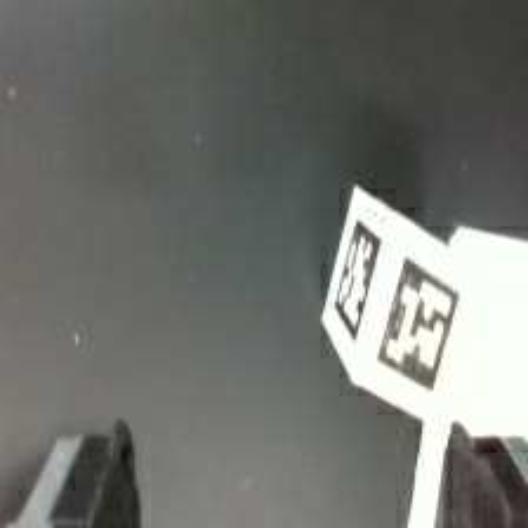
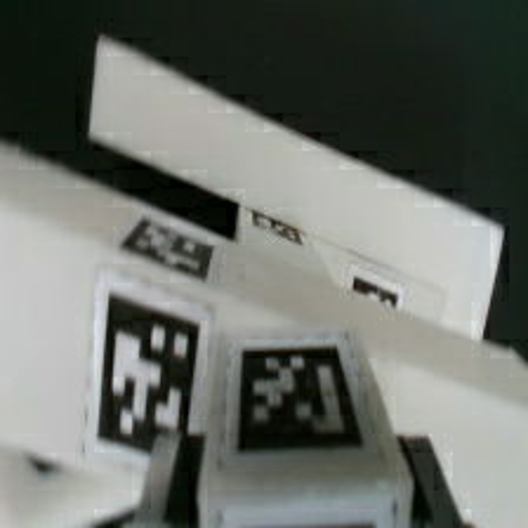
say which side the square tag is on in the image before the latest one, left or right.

right

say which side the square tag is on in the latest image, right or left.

left

